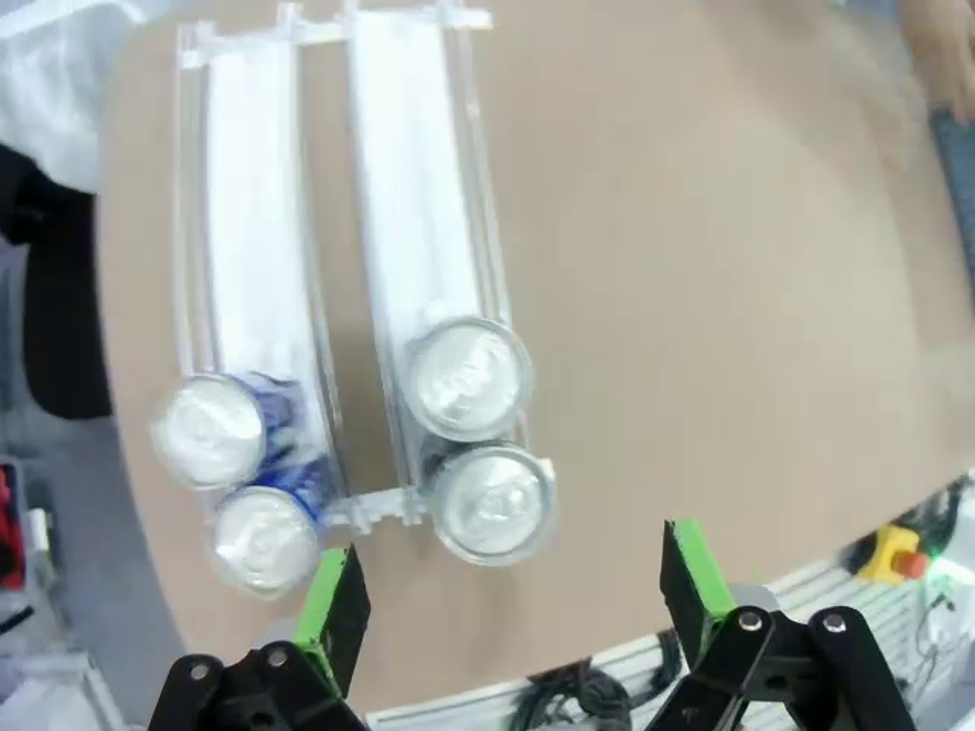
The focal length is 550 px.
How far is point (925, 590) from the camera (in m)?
0.637
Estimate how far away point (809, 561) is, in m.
0.445
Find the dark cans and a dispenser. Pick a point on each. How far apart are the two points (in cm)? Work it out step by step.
Dark cans: at (469, 379), depth ≈ 22.7 cm
Dispenser: at (252, 229), depth ≈ 34.6 cm
Offset across the image ≈ 19.3 cm
Depth offset = 34.6 − 22.7 = 11.9 cm
Straight-line distance = √(offset across the image² + depth offset²) = √(19.3² + 11.9²) = 22.7 cm
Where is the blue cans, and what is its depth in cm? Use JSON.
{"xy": [215, 434], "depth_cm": 21.7}
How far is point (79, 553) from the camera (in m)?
1.121
